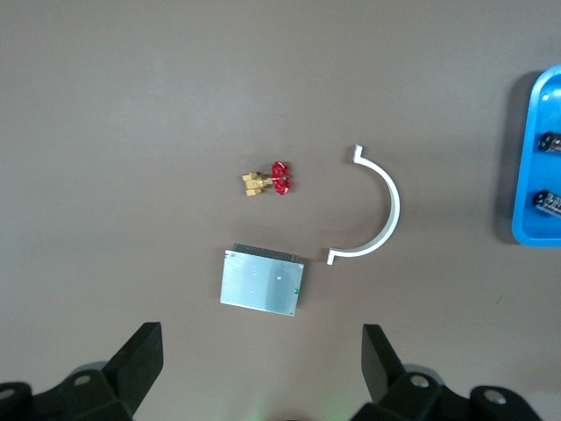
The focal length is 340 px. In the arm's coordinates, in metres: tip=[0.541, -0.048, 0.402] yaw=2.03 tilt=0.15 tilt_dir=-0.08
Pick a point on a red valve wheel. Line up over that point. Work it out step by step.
Red valve wheel: pixel (279, 171)
Where the gripper would land: (296, 197)
Offset right in the image ≈ -0.024 m
Offset up in the image ≈ 0.048 m
Image right, in the arm's axes = (cos(yaw), sin(yaw)) = (cos(2.03), sin(2.03)) = (-0.443, 0.896)
Image up, in the arm's axes = (-sin(yaw), cos(yaw)) = (-0.896, -0.443)
Move = offset right × image right + offset up × image up = -0.024 × (-0.443, 0.896) + 0.048 × (-0.896, -0.443) = (-0.032, -0.043) m
Goal = tip + move = (0.541, -0.048) + (-0.032, -0.043) = (0.509, -0.091) m
Length of the move = √((-0.032)² + (-0.043)²) = 0.054 m
Lined up already (within 0.02 m)? 0.054 ≥ 0.02, so no
